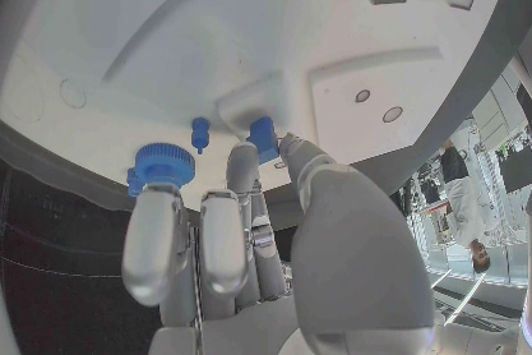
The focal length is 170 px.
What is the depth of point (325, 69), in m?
0.101
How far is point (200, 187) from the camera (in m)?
0.219
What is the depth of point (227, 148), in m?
0.160
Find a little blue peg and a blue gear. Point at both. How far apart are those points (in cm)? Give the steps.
Little blue peg: pixel (199, 129), depth ≈ 11.6 cm
Blue gear: pixel (158, 162), depth ≈ 12.7 cm
Difference across the image ≈ 5.2 cm
Depth difference = 12.7 − 11.6 = 1.1 cm
Total distance = √(difference across the image² + depth difference²) = √(5.2² + 1.1²) = 5.3 cm
